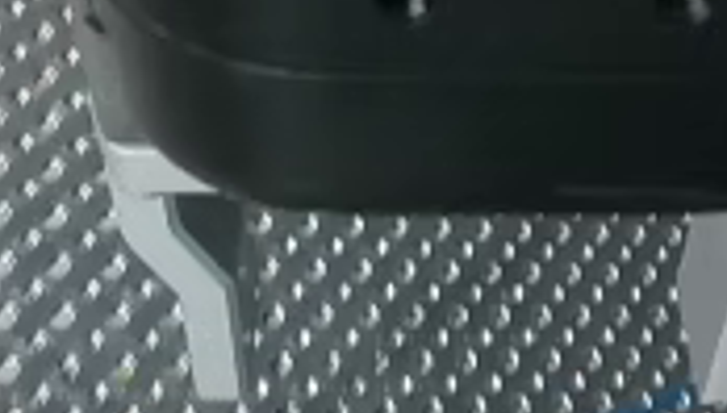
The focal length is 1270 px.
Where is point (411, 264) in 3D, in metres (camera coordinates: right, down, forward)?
(0.020, 0.024, 0.525)

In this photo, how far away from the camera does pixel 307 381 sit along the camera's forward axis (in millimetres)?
482

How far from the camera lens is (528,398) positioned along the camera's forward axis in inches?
20.22

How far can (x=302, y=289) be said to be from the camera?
500mm

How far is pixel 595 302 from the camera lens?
0.55 m

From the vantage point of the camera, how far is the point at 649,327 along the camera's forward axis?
1.818 feet

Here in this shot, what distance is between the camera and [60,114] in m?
0.50

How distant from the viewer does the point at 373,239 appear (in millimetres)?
524

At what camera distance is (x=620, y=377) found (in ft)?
1.76

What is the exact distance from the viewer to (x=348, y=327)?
499 mm
